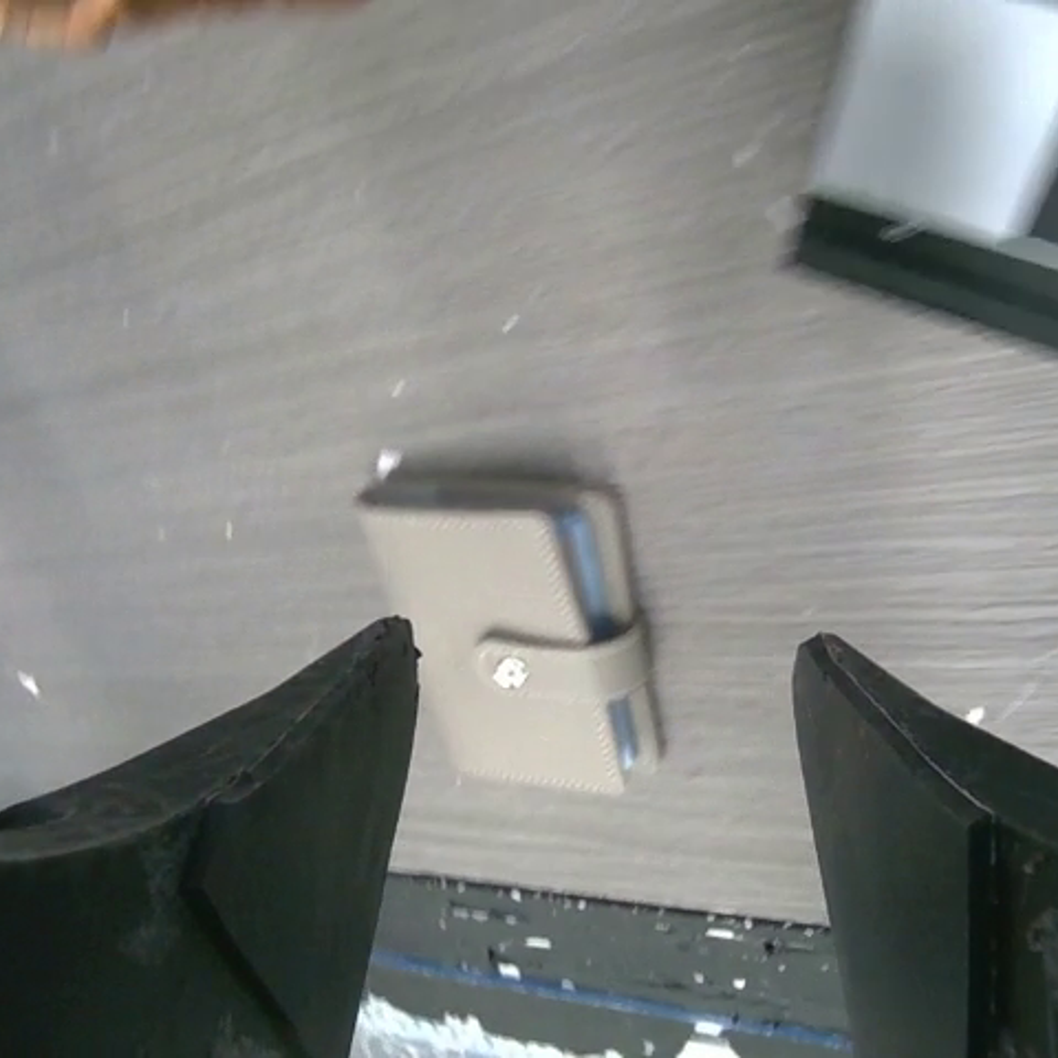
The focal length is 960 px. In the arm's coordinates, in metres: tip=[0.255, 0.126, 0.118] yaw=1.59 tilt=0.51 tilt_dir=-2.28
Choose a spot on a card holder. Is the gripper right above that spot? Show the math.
Card holder: pixel (497, 552)
Where the gripper would land: (781, 390)
Gap right in the picture ≈ -0.078 m
Gap up in the picture ≈ -0.061 m
Picture right, in the arm's axes = (cos(yaw), sin(yaw)) = (cos(1.59), sin(1.59)) = (-0.019, 1.000)
Picture up, in the arm's axes = (-sin(yaw), cos(yaw)) = (-1.000, -0.019)
Move = gap right · picture right + gap up · picture up = -0.078 · (-0.019, 1.000) + (-0.061) · (-1.000, -0.019) = (0.062, -0.077) m
Target = tip + move = (0.255, 0.126) + (0.062, -0.077) = (0.317, 0.049) m
Distance to move = √(0.062² + (-0.077)²) = 0.099 m
Lined up (within 0.02 m)? 0.099 ≥ 0.02, so no
